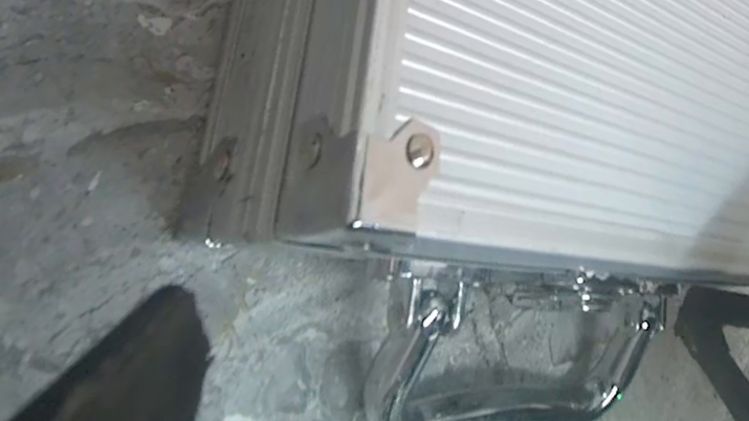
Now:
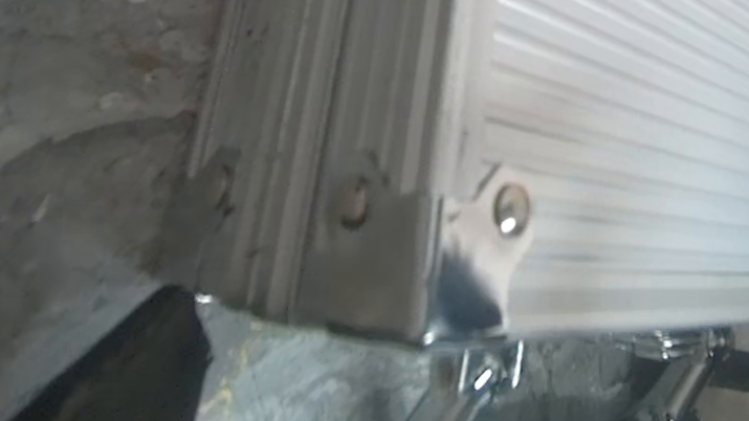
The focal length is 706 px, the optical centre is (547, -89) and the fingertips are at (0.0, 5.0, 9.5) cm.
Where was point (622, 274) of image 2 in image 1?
[522, 211]
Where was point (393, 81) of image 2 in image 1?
[338, 65]
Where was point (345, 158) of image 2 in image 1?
[306, 123]
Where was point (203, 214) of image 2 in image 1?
[211, 186]
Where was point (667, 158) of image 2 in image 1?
[564, 132]
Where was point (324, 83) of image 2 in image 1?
[291, 74]
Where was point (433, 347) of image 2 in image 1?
[373, 267]
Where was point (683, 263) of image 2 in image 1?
[579, 211]
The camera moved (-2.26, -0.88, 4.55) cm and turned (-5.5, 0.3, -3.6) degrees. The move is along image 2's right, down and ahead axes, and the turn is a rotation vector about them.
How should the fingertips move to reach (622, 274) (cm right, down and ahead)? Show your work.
Same point in image 1: (522, 211)
Lens distortion: small
With the camera's turn undone = (522, 211) rotated by (5.5, -0.3, 3.6) degrees = (503, 132)
Parallax in y = 132 - 274 = -142 px
Pixels from centre = 132 - (-89) = 221 px
Depth = (focal length × move down - pixels from centre × move ahead) / parallax = (706 × (-0.88) - 221 × 4.55) / (-142) = (-621.28 - 1005.55) / (-142) = -1626.83 / (-142) = 11.5 cm
Right of the camera ≈ 1.2 cm
Down from the camera ≈ 5.5 cm
From the fingertips = (right, down, depth) - fingertips = (1.2, 5.5, 11.5) - (0.0, 5.0, 9.5) = (1.2, 0.5, 2.0) cm
Would closing now pinch that exact spot? no
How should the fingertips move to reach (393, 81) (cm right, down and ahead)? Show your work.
Same point in image 1: (338, 65)
Lens distortion: small
With the camera's turn undone = (338, 65) rotated by (5.5, -0.3, 3.6) degrees = (330, -18)
Parallax in y = -18 - 81 = -99 px
Pixels from centre = -18 - (-89) = 71 px
Depth = (focal length × move down - pixels from centre × move ahead) / parallax = (706 × (-0.88) - 71 × 4.55) / (-99) = (-621.28 - 323.05) / (-99) = -944.33 / (-99) = 9.5 cm
Right of the camera ≈ -2.1 cm
Down from the camera ≈ 2.1 cm
From the fingertips = (right, down, depth) - fingertips = (-2.1, 2.1, 9.5) - (0.0, 5.0, 9.5) = (-2.1, -2.9, 0.0) cm
Would closing now pinch that exact spot? no
